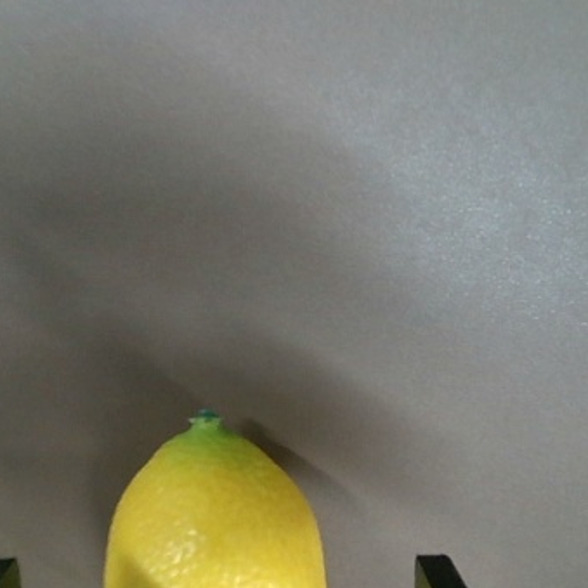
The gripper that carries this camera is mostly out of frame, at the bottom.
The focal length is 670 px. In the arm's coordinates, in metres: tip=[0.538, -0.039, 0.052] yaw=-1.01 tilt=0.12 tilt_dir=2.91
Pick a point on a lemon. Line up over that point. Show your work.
Lemon: at (217, 580)
Going straight down, the gripper lands at: (220, 566)
Error right in the picture ≈ 0.001 m
Error up in the picture ≈ 0.001 m
Picture right, in the arm's axes = (cos(yaw), sin(yaw)) = (cos(-1.01), sin(-1.01)) = (0.532, -0.847)
Picture up, in the arm's axes = (-sin(yaw), cos(yaw)) = (0.847, 0.532)
Move = error right × picture right + error up × picture up = 0.001 × (0.532, -0.847) + 0.001 × (0.847, 0.532) = (0.001, 0.000) m
Target = tip + move = (0.538, -0.039) + (0.001, 0.000) = (0.539, -0.039) m
Length of the move = √(0.001² + 0.000²) = 0.001 m
Lined up already (within 0.02 m)? 0.001 < 0.02, so yes
